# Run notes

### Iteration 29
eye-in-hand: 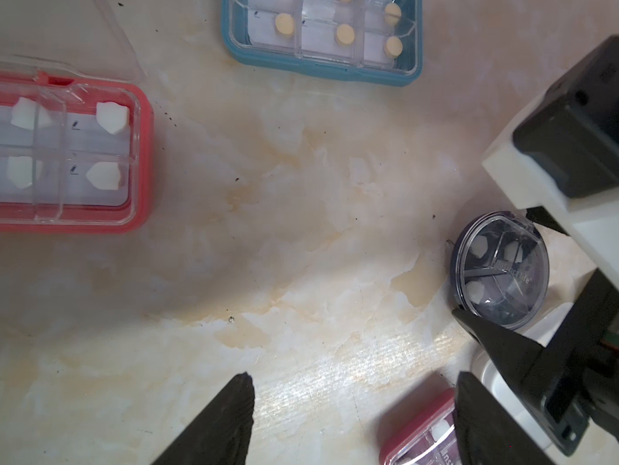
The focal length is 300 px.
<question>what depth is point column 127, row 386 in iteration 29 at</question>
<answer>Approx. 6.4 inches.</answer>

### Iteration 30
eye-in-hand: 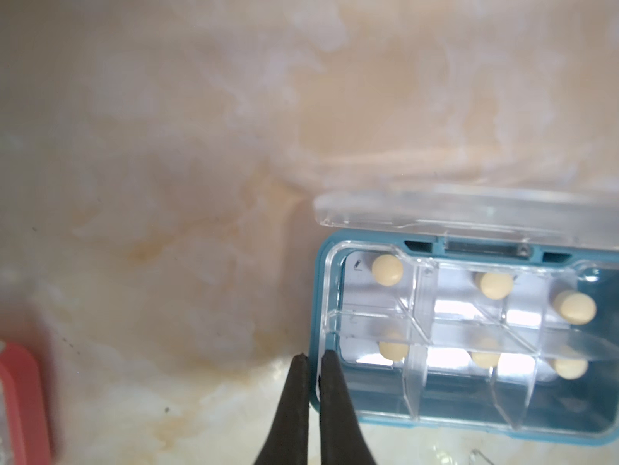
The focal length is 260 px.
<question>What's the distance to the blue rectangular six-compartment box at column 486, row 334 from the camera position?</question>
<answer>Approx. 3.9 inches.</answer>
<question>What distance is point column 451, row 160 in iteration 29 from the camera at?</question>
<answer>Approx. 7.6 inches.</answer>

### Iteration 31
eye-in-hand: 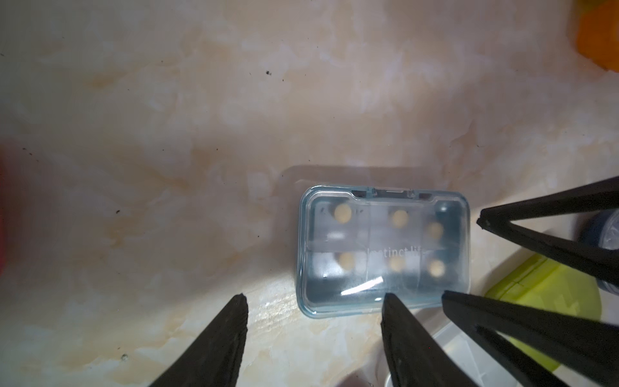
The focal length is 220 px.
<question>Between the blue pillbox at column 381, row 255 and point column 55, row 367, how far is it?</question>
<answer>Approx. 7.1 inches.</answer>
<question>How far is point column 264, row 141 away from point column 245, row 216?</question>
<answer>Approx. 1.7 inches.</answer>
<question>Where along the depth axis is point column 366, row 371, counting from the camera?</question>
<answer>Approx. 5.9 inches.</answer>
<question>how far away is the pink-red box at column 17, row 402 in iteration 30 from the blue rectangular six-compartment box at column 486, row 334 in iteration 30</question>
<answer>Approx. 6.5 inches.</answer>
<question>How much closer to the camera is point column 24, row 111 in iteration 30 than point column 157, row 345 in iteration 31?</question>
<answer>1.2 inches.</answer>

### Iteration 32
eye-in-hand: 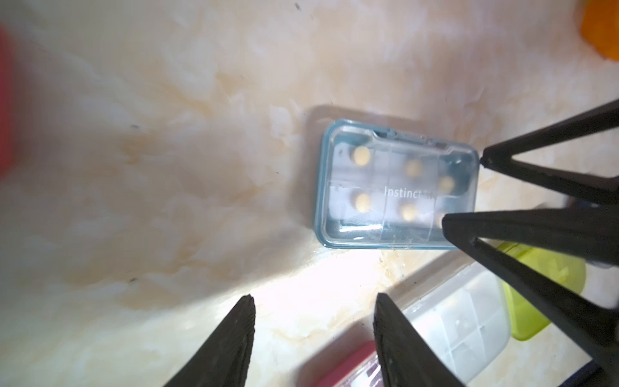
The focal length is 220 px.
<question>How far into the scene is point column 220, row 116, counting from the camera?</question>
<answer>Approx. 4.7 inches.</answer>
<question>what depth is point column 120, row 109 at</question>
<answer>Approx. 4.2 inches.</answer>
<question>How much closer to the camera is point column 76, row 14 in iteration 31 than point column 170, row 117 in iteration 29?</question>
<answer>2.4 inches.</answer>

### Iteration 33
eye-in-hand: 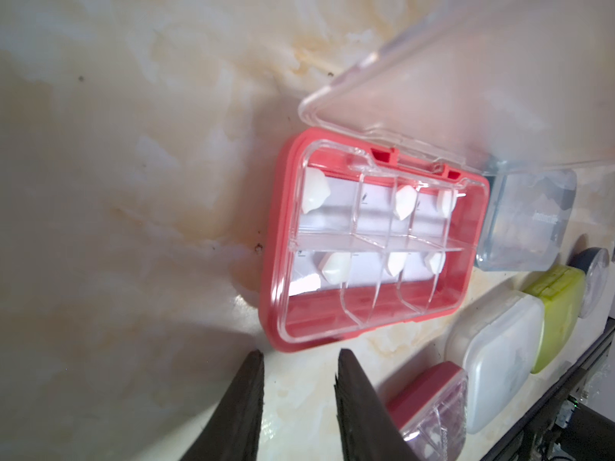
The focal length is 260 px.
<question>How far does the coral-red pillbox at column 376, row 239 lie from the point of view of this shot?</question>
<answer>Approx. 4.4 inches.</answer>
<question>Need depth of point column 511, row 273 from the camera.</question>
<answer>Approx. 8.3 inches.</answer>
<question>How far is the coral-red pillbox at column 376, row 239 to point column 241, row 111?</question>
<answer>Approx. 2.8 inches.</answer>
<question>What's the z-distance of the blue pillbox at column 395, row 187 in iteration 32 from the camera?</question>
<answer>Approx. 5.6 inches.</answer>

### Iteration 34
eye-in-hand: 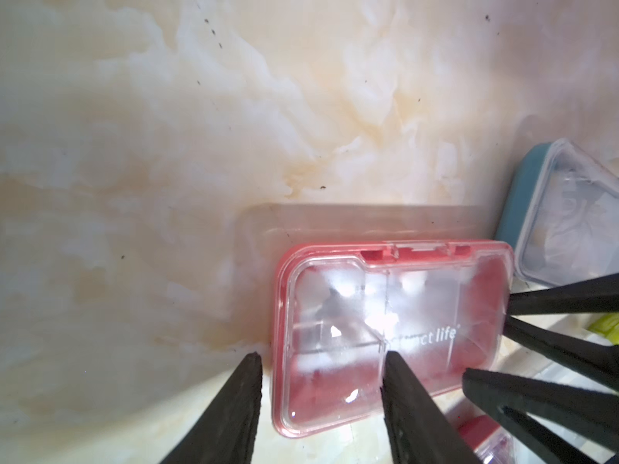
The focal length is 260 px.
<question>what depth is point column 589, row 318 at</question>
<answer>Approx. 7.5 inches.</answer>
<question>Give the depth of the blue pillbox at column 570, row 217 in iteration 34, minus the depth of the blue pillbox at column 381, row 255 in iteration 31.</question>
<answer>0.8 inches.</answer>
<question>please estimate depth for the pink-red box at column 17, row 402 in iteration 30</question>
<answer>Approx. 3.4 inches.</answer>
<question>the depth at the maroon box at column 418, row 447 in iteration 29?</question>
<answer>Approx. 6.7 inches.</answer>
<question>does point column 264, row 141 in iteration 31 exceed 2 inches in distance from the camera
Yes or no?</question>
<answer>Yes.</answer>
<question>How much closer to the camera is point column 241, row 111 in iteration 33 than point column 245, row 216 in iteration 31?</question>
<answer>2.1 inches.</answer>
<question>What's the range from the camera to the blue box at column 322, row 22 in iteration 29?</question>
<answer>Approx. 7.0 inches.</answer>
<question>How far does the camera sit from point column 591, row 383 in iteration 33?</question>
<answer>Approx. 17.8 inches.</answer>
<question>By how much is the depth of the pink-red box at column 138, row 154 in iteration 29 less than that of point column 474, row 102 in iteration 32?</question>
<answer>0.9 inches.</answer>
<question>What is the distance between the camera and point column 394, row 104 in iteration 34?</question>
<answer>Approx. 4.1 inches.</answer>
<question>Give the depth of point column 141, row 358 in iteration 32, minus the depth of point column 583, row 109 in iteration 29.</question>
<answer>1.6 inches.</answer>
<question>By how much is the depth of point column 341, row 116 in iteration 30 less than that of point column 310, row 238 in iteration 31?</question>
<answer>1.1 inches.</answer>
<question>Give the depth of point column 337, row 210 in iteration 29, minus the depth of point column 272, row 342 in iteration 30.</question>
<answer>2.8 inches.</answer>
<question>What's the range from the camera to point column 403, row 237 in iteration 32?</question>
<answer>Approx. 5.6 inches.</answer>
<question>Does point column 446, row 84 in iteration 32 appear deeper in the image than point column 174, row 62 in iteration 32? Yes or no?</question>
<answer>Yes.</answer>
